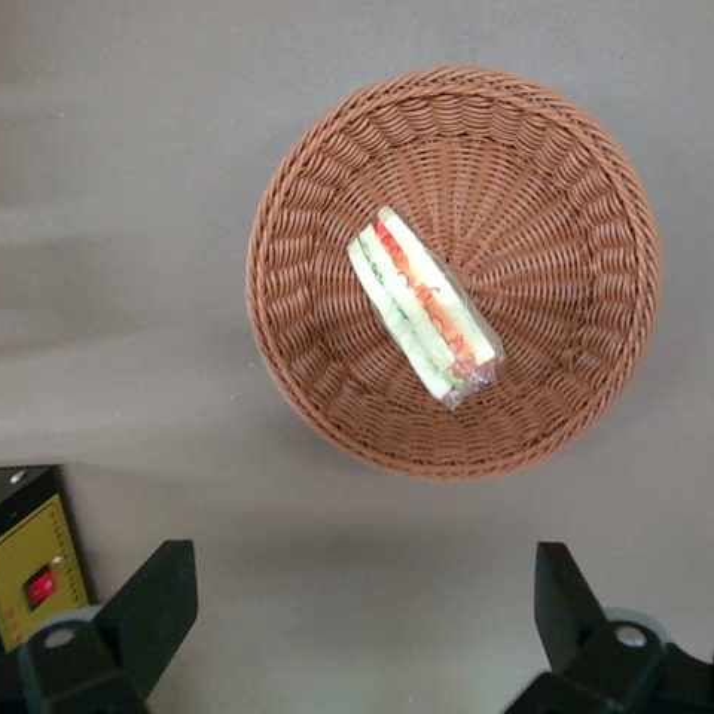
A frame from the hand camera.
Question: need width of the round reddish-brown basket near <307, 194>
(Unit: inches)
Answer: 11.5 in

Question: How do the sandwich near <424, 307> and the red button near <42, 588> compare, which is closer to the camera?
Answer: The sandwich

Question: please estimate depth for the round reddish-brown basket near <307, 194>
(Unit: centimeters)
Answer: 41.2 cm

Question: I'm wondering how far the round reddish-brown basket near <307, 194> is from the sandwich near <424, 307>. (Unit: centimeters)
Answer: 12.7 cm

